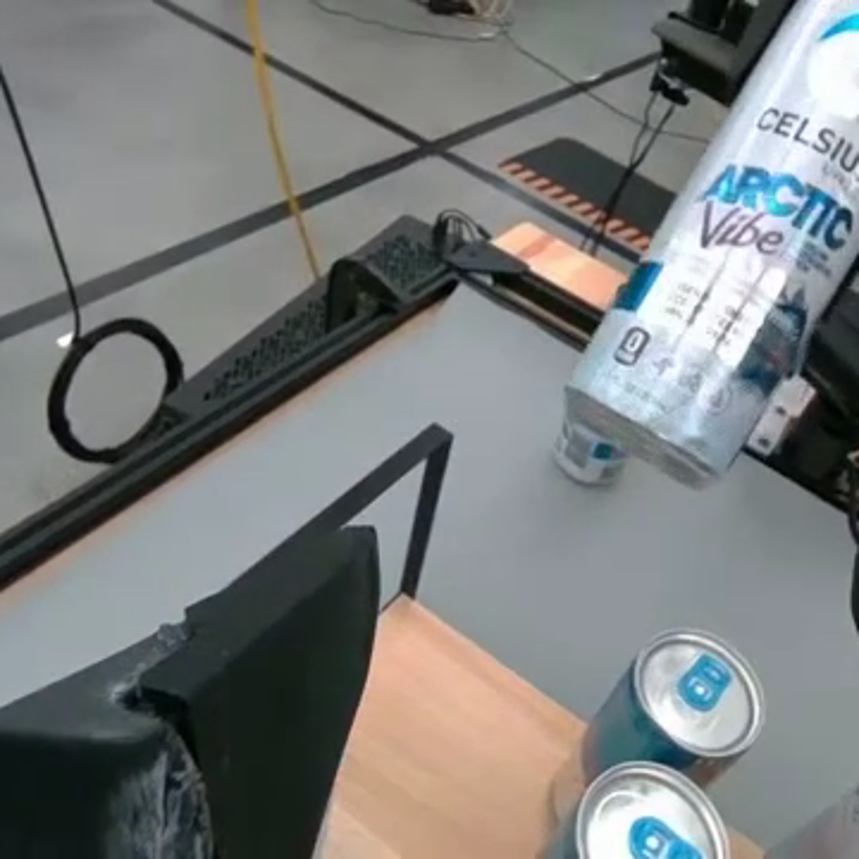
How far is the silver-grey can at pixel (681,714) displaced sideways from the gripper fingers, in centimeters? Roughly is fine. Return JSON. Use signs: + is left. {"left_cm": -4}
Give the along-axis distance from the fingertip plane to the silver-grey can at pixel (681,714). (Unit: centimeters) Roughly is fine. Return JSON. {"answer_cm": 14}
